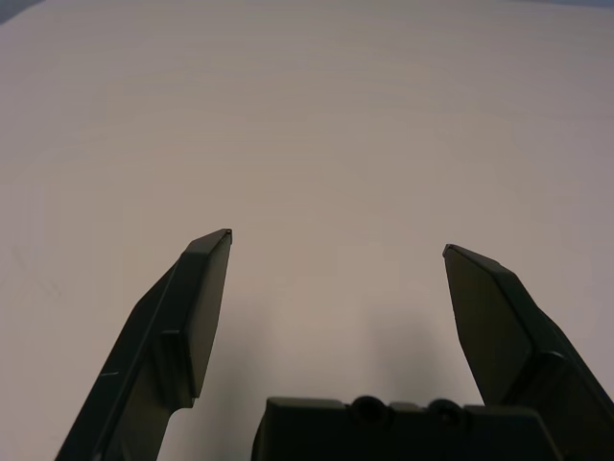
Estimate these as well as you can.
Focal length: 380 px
Which object, pixel column 268, row 122 or pixel column 94, row 240, has more distance to the camera? Use a full sentence.

From the camera's viewpoint, the farther of pixel column 268, row 122 and pixel column 94, row 240 is pixel column 268, row 122.

If I'm looking through this camera, how far away is pixel column 418, row 303? Use a full sentence.

Along the camera's viewing axis, pixel column 418, row 303 is 19.3 cm out.

How much more remote from the camera is pixel column 155, row 246 than pixel column 315, row 381? Use a full sentence.

The distance from the camera to pixel column 155, row 246 exceeds that to pixel column 315, row 381 by 4.4 cm.

please estimate depth for pixel column 86, row 279
Use a full sentence.

Pixel column 86, row 279 is at a depth of 19.6 cm.

What depth does the camera see pixel column 315, row 238 at? Use a full sentence.

Looking through the camera, pixel column 315, row 238 is about 22.0 cm away.

Estimate the distance that separates pixel column 94, row 240 and pixel column 268, row 122. Use a full sentence.

Pixel column 94, row 240 and pixel column 268, row 122 are 15.0 cm apart.

How long would a straight line from pixel column 418, row 303 to pixel column 155, row 246 be? Use a full sentence.

The estimated distance from pixel column 155, row 246 to pixel column 418, row 303 is 14.6 cm.

